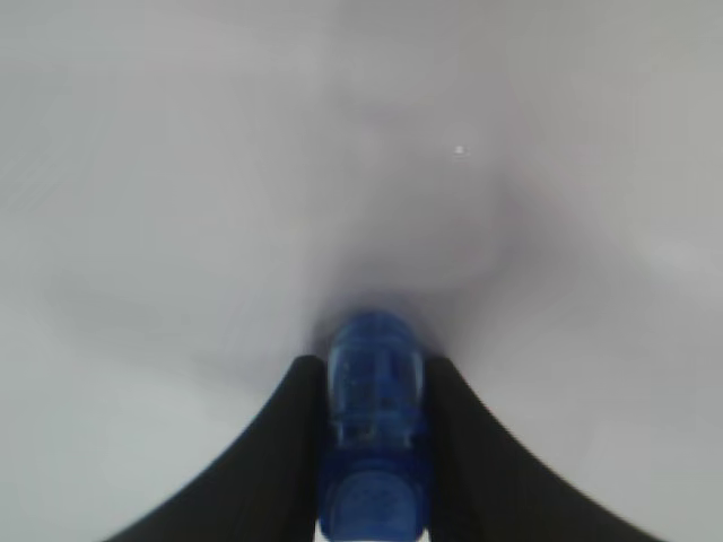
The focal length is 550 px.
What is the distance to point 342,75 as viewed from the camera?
93mm

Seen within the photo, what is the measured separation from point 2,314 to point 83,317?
0.063 feet

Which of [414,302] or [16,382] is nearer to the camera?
[414,302]

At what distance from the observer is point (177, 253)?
11.3cm

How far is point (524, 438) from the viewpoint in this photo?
4.96 inches

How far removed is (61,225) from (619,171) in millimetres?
107

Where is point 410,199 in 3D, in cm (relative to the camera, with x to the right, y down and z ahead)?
(0.9, -1.0, 10.2)

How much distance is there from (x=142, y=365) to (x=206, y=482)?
0.204ft

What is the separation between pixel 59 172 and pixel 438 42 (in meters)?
0.07

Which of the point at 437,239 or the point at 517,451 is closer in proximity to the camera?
the point at 517,451

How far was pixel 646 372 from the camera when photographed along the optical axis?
114mm

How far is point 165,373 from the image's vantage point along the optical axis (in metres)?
0.13

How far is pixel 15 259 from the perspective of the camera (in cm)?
11.9

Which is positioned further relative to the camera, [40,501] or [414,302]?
[40,501]

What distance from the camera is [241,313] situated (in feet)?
0.39

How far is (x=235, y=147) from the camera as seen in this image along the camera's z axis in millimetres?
101

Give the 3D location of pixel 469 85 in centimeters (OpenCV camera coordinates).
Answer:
(1.8, -2.8, 9.2)
